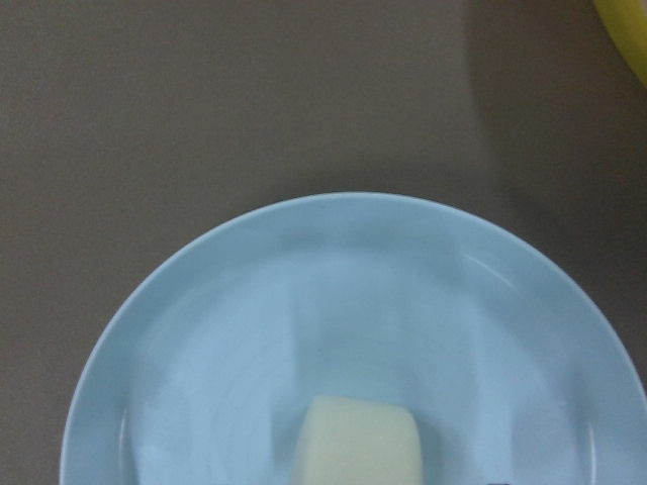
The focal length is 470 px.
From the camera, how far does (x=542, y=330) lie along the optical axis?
0.502ft

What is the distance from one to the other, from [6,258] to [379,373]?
0.138 metres

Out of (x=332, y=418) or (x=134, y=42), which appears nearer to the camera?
(x=332, y=418)

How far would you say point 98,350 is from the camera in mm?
143

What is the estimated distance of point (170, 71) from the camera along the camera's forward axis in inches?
6.47

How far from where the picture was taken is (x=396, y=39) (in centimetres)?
16.2

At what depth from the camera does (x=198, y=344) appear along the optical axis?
16.0cm

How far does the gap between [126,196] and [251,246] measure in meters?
0.051

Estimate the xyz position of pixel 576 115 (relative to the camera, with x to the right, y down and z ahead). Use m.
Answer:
(0.087, -0.045, 0.161)

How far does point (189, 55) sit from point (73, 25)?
43mm

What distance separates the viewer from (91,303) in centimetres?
16.6

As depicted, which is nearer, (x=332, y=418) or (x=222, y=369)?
(x=332, y=418)

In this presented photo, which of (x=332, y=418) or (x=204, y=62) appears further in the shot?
(x=204, y=62)

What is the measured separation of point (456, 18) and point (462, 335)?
0.357ft

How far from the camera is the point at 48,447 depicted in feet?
0.547

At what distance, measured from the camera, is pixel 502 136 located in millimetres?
162

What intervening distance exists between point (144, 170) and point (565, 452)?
0.172 m

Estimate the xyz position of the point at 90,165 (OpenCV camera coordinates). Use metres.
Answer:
(-0.082, -0.028, 0.165)

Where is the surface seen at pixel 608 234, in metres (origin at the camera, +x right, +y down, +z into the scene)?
(0.098, -0.004, 0.161)

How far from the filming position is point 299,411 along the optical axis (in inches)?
6.36

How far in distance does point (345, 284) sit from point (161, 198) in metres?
0.071
